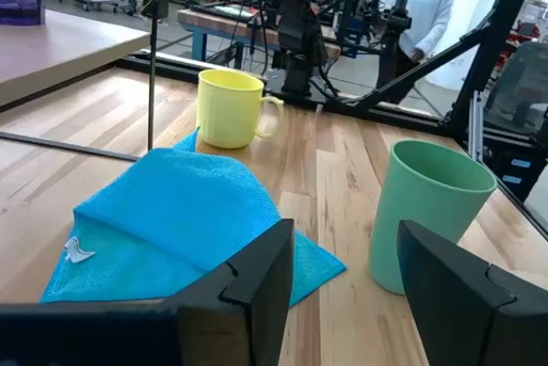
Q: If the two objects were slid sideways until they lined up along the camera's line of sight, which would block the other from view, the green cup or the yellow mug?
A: The green cup.
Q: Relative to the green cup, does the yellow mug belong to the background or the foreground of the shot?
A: The background.
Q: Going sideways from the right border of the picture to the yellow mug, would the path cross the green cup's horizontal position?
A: Yes.
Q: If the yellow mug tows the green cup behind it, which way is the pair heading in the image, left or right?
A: Left.
